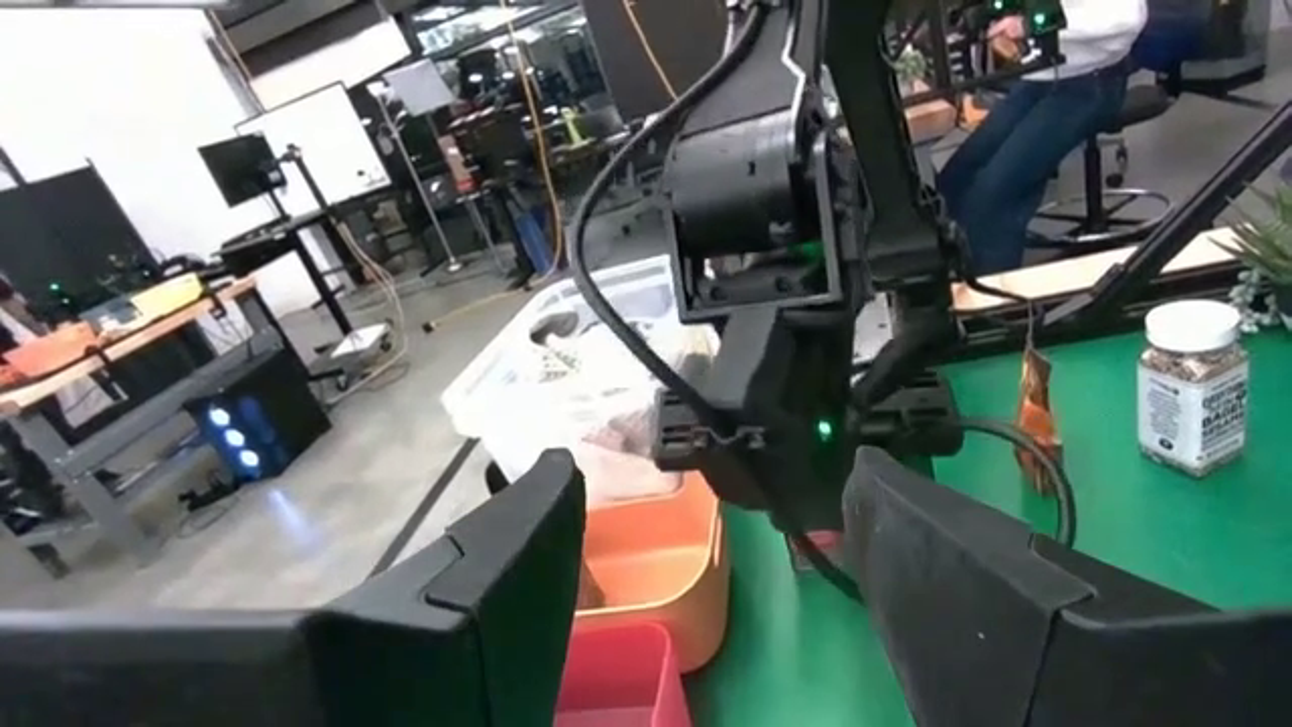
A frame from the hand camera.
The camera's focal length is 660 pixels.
Query: What is the longest dimension of the white-capped jar near column 1196, row 356? [cm]
Result: I'd say 11.2 cm.
